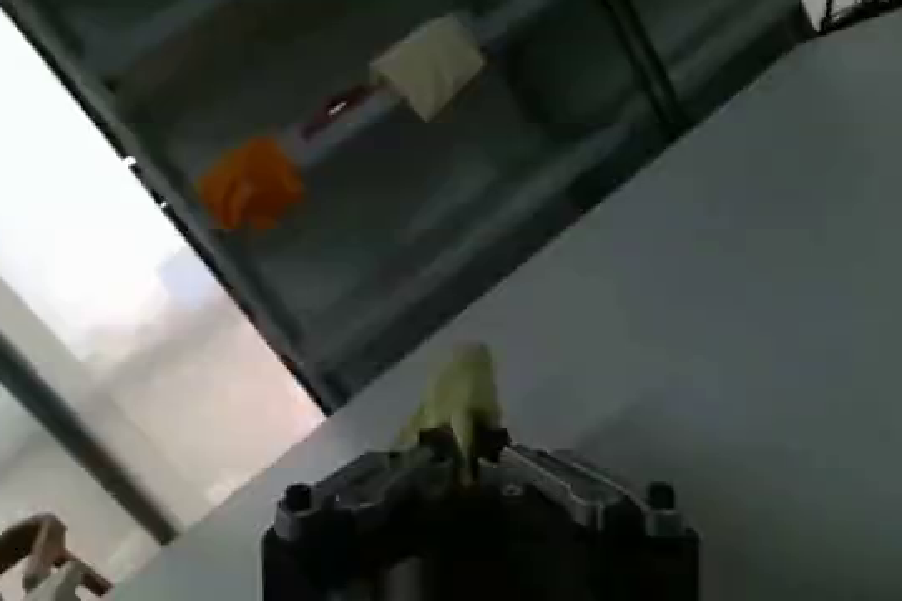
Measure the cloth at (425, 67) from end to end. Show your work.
Actual span ≈ 20.7 cm
Edge pixels: (399, 94), (466, 27)
Span in pixels = √((466 − 399)² + (94 − 27)²) = 95 px
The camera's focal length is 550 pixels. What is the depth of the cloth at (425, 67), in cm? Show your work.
Depth = focal length × actual span / span in pixels = 550 × 20.7 / 95 = 119.8 cm
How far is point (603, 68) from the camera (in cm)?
157.3
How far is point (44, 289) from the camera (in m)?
1.515
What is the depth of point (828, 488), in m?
0.212
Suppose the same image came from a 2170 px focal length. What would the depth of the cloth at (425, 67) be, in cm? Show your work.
Depth = focal length × actual span / span in pixels = 2170 × 20.7 / 95 = 472.8 cm
